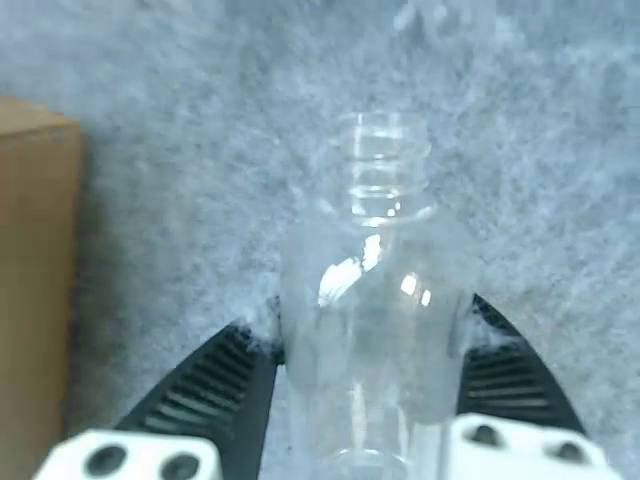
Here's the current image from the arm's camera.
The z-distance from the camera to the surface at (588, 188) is 124 millimetres.
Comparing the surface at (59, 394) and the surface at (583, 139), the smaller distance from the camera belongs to the surface at (583, 139).
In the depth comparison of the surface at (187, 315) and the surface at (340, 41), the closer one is the surface at (340, 41).
